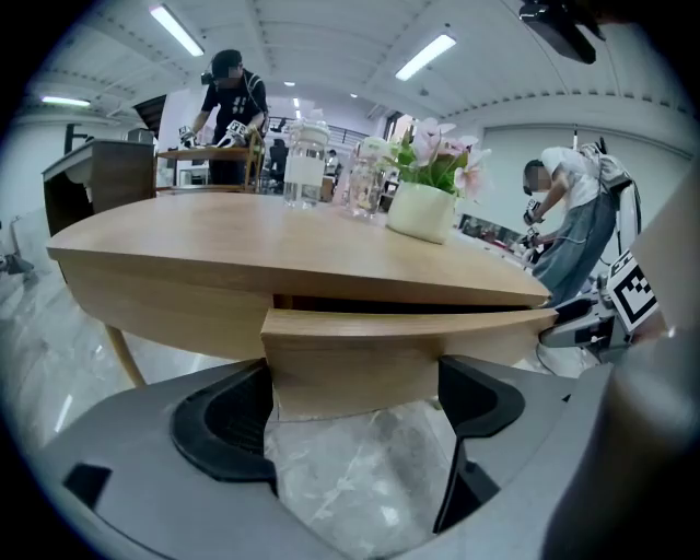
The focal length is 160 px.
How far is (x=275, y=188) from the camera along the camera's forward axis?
11.132 feet

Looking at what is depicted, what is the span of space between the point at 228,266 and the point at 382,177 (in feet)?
1.228

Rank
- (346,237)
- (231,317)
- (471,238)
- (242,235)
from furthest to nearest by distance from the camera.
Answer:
(471,238) → (346,237) → (242,235) → (231,317)

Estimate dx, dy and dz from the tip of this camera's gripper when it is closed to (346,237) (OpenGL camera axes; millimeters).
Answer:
(-15, 90, -34)

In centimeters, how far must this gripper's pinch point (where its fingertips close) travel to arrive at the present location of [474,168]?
24.7

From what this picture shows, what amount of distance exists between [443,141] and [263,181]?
3.665 m

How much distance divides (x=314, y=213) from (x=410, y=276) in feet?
0.650

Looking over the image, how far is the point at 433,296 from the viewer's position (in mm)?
96

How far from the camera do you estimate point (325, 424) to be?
1.079 feet

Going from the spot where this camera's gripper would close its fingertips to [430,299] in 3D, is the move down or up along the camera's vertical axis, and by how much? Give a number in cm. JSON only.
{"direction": "up", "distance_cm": 4.1}

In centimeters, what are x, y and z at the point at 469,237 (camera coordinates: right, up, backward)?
(205.9, 73.1, -255.4)

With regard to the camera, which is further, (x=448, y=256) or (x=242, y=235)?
(x=448, y=256)

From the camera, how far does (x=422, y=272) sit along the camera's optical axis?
4.13 inches

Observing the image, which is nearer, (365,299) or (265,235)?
(365,299)

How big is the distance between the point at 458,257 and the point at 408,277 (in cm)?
13.6

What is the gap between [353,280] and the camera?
82 millimetres

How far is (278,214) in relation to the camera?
18.6cm

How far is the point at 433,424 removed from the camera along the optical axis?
355 millimetres

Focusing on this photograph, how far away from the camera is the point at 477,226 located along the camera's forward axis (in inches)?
97.05

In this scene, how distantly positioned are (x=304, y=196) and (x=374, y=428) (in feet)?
1.886

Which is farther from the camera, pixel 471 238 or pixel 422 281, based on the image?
pixel 471 238

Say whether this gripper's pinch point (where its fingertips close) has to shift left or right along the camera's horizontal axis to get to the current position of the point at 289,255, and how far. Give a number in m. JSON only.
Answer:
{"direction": "left", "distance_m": 0.043}

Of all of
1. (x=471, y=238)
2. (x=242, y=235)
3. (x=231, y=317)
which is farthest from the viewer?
(x=471, y=238)

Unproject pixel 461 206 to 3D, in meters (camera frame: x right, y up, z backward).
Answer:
(2.083, 1.421, -2.746)

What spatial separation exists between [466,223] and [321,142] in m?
3.328

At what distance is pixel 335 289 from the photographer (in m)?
0.082

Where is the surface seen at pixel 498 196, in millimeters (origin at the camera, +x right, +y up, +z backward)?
(2384, 1370, -2048)
